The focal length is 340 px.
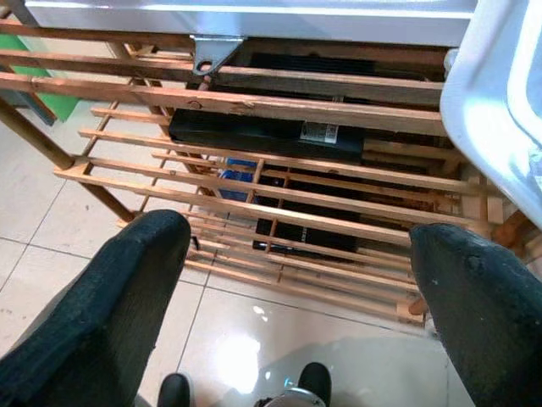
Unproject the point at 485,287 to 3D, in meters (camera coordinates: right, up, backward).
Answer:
(0.043, -0.017, -0.068)

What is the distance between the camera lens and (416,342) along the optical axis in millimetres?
704

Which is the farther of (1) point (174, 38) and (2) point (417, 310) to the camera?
(2) point (417, 310)

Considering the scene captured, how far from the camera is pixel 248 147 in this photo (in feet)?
1.39

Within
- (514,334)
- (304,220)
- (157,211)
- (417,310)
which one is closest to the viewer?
(514,334)

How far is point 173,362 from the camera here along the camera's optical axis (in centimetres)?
75.2

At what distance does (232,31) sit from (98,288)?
24.5cm

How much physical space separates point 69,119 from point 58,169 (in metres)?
0.78

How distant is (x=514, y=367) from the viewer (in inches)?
2.45

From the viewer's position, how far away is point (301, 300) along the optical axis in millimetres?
775

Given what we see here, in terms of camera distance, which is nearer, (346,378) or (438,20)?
(438,20)

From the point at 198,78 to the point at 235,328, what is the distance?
63.3cm

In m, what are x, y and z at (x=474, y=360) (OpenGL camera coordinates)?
(0.044, -0.035, -0.073)

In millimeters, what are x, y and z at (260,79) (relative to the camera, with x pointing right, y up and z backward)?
(-8, 89, -252)

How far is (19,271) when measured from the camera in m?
0.89

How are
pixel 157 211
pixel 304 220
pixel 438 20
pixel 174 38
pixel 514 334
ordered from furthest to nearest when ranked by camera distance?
pixel 304 220 > pixel 174 38 > pixel 438 20 > pixel 157 211 > pixel 514 334

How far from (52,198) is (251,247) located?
2.126 ft

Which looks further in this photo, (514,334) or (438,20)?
(438,20)

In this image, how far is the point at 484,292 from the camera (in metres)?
0.07

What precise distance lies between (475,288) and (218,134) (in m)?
0.39

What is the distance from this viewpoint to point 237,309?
78.5 cm

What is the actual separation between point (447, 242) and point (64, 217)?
1.07 metres

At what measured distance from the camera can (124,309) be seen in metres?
0.06
